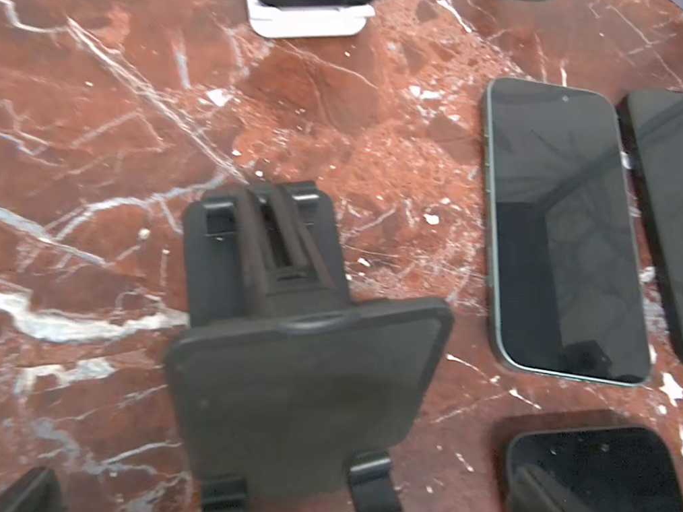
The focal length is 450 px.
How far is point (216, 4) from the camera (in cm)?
26.0
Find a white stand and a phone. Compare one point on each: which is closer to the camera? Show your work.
White stand: pixel (320, 21), depth ≈ 25.0 cm
Phone: pixel (567, 315), depth ≈ 20.8 cm
Compare the depths: 20.8 < 25.0
Closer: phone
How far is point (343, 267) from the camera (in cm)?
20.8
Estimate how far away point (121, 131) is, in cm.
22.4
